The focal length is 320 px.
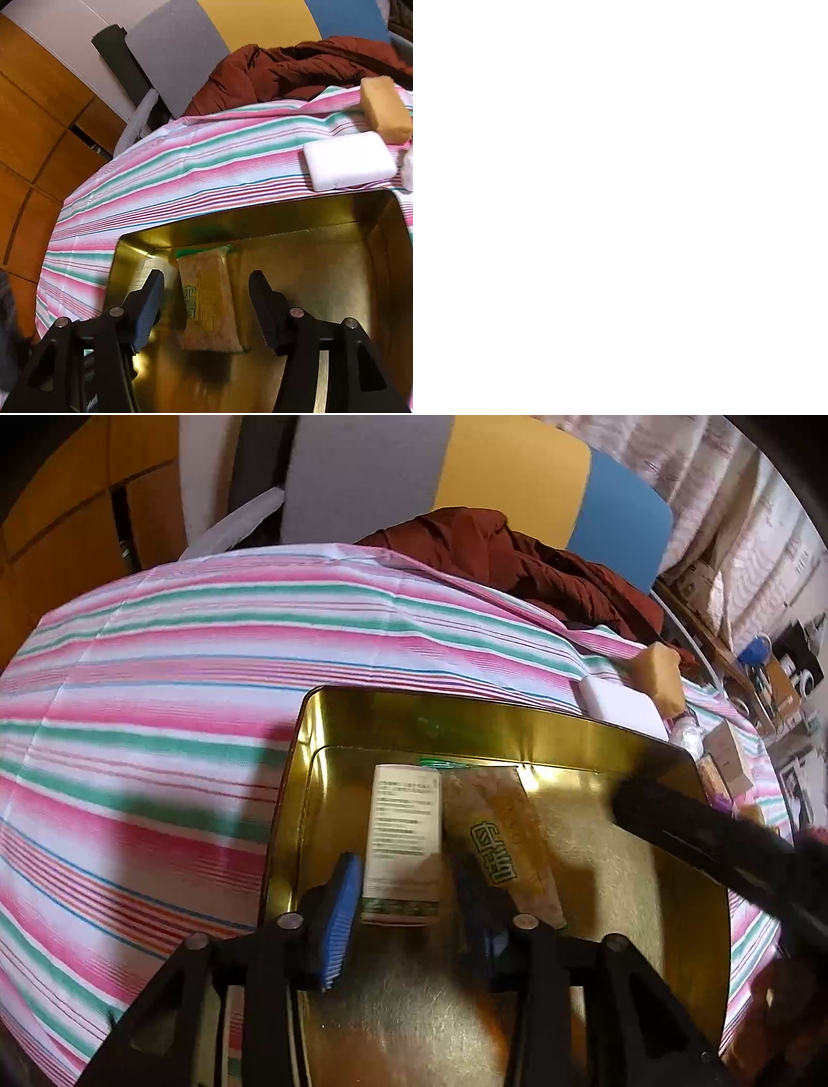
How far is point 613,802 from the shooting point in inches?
7.68

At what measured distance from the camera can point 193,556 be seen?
0.998 feet

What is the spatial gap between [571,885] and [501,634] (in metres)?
0.222

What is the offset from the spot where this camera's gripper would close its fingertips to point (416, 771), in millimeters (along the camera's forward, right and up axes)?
(14, 5, 37)

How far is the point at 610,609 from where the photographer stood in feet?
1.303

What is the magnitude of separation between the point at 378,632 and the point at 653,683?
0.277 metres

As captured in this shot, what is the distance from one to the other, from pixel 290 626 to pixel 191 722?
110 millimetres

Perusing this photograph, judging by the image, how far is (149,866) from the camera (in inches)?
5.04

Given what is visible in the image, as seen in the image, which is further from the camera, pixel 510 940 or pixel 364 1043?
pixel 364 1043

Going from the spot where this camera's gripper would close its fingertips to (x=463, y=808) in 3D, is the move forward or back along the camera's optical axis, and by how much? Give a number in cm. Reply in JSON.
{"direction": "forward", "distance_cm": 2.2}

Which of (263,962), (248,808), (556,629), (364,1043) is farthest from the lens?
(556,629)

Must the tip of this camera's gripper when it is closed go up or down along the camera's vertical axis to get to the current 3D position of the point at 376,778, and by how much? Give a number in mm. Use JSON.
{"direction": "up", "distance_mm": 33}

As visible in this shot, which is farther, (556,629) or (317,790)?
(556,629)

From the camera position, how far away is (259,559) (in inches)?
10.33

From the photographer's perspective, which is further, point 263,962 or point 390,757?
point 390,757

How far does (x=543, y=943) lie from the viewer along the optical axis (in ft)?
0.221

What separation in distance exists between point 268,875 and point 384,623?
21.5cm

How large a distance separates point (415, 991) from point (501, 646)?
0.264 m

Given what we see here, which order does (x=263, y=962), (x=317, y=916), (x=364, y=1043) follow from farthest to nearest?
1. (x=364, y=1043)
2. (x=317, y=916)
3. (x=263, y=962)

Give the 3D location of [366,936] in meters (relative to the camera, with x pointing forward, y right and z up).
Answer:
(0.134, -0.019, -0.075)

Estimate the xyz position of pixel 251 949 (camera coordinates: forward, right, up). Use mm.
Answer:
(69, -42, -46)

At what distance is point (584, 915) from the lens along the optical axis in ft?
0.513

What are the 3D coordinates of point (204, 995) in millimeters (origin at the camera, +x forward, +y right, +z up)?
(46, -44, -48)

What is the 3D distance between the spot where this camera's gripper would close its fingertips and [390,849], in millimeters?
9

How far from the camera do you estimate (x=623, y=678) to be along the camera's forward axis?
0.927 ft

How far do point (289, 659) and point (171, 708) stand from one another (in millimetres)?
94

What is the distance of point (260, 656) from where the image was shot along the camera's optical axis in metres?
0.205
